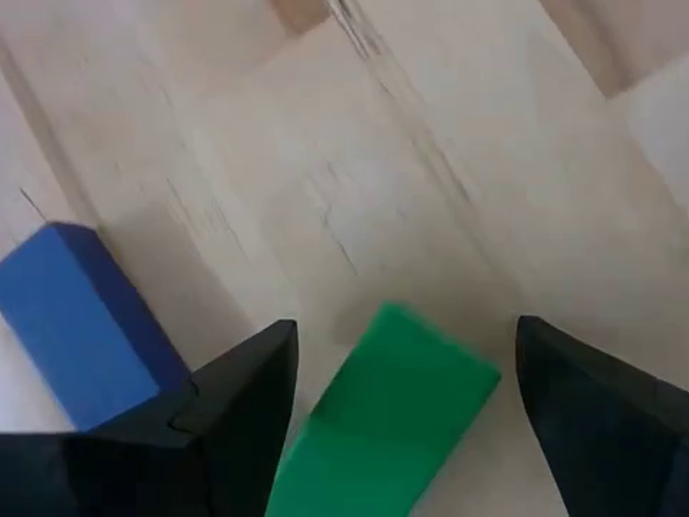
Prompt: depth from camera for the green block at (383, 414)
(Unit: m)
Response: About 0.094 metres.

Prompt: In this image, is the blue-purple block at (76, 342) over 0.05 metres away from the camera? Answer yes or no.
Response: Yes.

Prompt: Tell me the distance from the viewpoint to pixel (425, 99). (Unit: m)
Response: About 0.109 metres.

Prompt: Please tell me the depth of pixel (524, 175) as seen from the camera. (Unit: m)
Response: About 0.105 metres.

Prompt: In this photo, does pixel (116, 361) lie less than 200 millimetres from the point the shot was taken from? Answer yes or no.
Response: Yes.

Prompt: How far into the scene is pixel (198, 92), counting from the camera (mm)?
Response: About 118 millimetres.

